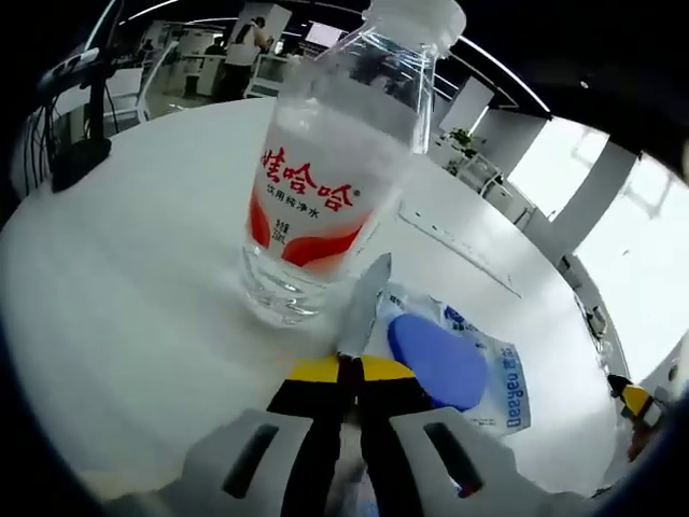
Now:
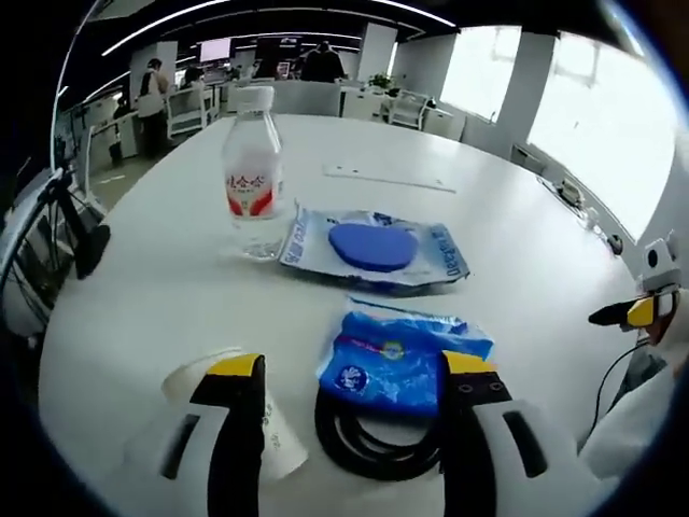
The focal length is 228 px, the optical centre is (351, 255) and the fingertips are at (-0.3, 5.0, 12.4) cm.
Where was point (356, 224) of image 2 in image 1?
[426, 319]
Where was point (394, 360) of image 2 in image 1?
out of view
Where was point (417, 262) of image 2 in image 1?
[483, 402]
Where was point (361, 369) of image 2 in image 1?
out of view
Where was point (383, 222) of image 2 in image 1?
[453, 323]
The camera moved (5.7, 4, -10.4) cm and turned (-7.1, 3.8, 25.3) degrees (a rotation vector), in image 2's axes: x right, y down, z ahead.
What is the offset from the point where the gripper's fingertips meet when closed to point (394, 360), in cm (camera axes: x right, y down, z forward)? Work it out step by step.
In image 1: out of view, so can't triangulate
Depth ≈ 15.4 cm
Right of the camera ≈ 3.2 cm
Down from the camera ≈ 7.7 cm
From the fingertips = (right, down, depth) − fingertips = (3.2, 7.7, 15.4) − (-0.3, 5.0, 12.4) = (3.5, 2.7, 3.0) cm
Between the fingers? no
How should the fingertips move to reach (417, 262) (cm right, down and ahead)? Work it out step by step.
In image 1: (483, 402)
Lens distortion: too large to triangulate
Depth ≈ 26.1 cm
Right of the camera ≈ 7.8 cm
Down from the camera ≈ 0.8 cm
From the fingertips = (right, down, depth) − fingertips = (7.8, 0.8, 26.1) − (-0.3, 5.0, 12.4) = (8.1, -4.2, 13.7) cm
Between the fingers? no
